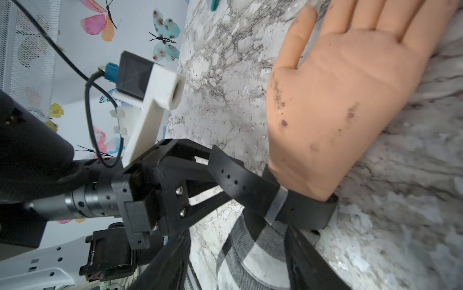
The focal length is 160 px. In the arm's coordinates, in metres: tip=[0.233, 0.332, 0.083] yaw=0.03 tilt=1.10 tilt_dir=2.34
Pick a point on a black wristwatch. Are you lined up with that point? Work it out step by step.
Black wristwatch: pixel (280, 204)
Where the gripper would land if lowered straight down: (305, 221)
Gap right in the image ≈ 0.015 m (measured in the arm's xy plane; from this camera angle, the point appears left of the landing spot)
Gap up in the image ≈ 0.017 m
Image right, in the arm's axes = (cos(yaw), sin(yaw)) = (cos(0.03), sin(0.03)) = (1.000, 0.030)
Image up, in the arm's axes = (-sin(yaw), cos(yaw)) = (-0.030, 1.000)
Move = gap right × image right + gap up × image up = 0.015 × (1.000, 0.030) + 0.017 × (-0.030, 1.000) = (0.014, 0.017) m
Goal = tip + move = (0.233, 0.332) + (0.014, 0.017) = (0.247, 0.349) m
Distance to move = √(0.014² + 0.017²) = 0.022 m
Lined up (within 0.02 m)? 0.022 ≥ 0.02, so no
